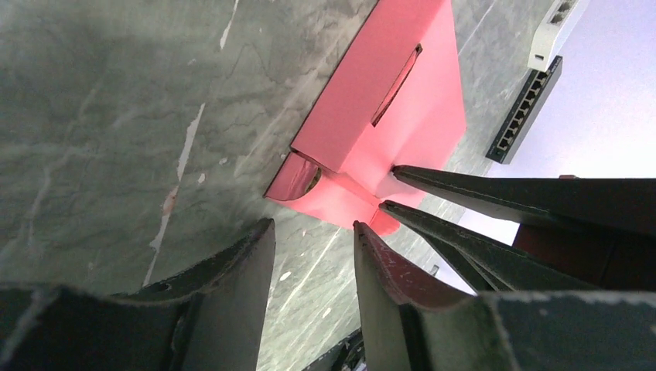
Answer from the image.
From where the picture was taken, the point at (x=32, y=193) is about 7.5 centimetres away.
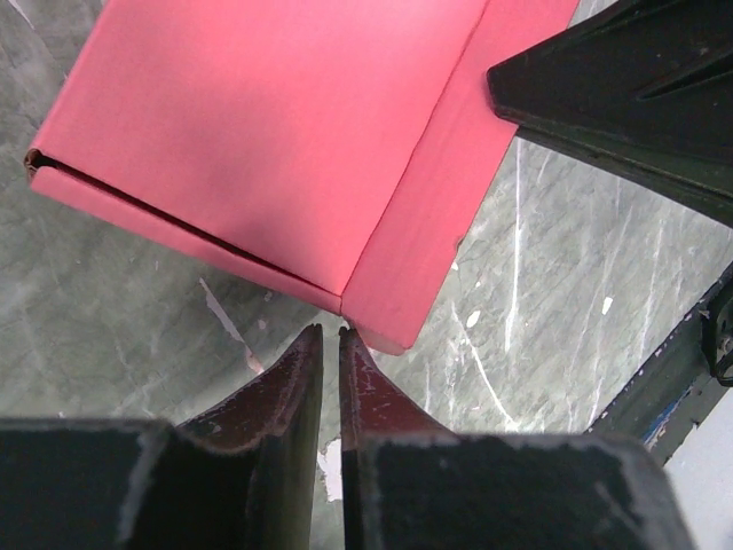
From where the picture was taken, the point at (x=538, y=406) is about 26.2 centimetres away.
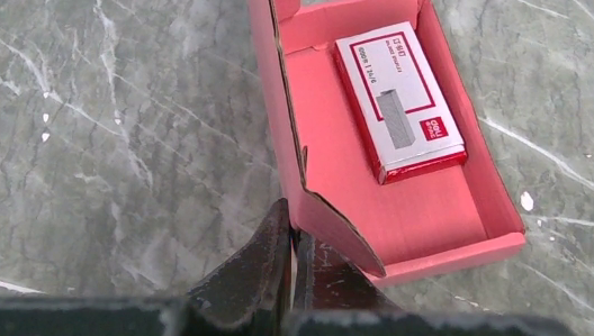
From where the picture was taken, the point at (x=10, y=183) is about 23.3 centimetres away.
